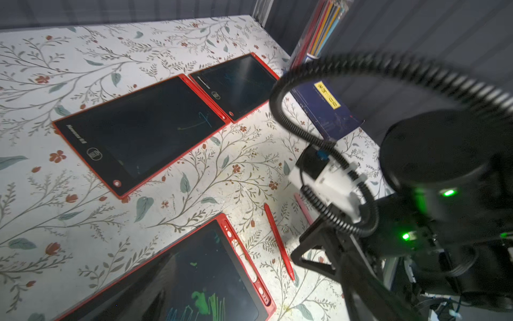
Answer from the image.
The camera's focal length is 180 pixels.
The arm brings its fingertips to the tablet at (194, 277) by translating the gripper 7.8 centimetres to the left, 13.8 centimetres down and 7.7 centimetres forward.
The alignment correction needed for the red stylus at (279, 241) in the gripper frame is 3.6 centimetres to the right and 15.1 centimetres down.
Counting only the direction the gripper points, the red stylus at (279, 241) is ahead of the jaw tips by 13.9 centimetres.
